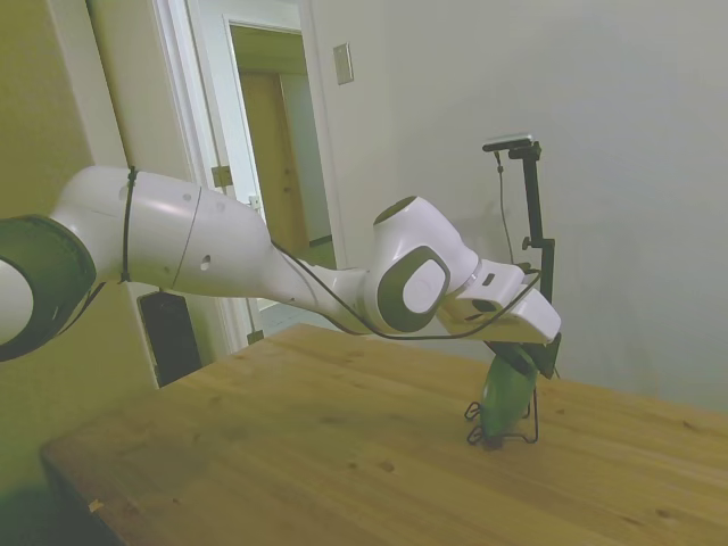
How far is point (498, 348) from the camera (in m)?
0.685
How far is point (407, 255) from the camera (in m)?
0.541
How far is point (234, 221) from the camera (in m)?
0.436
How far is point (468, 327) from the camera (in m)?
0.678
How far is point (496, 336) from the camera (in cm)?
64.3
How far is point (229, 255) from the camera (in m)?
0.430
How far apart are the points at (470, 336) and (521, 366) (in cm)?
9.5
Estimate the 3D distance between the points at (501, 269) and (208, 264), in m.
0.363
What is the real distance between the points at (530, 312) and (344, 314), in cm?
23.8
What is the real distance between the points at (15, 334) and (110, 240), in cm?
10.4
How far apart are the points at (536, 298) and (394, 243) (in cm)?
19.2
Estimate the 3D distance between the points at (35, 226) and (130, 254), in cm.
7.3
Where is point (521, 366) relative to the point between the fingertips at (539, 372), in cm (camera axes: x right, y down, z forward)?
-2.3, -0.6, 1.5
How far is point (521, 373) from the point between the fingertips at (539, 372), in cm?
2.8
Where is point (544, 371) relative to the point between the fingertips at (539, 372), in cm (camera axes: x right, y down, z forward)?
-0.7, -0.9, -3.5
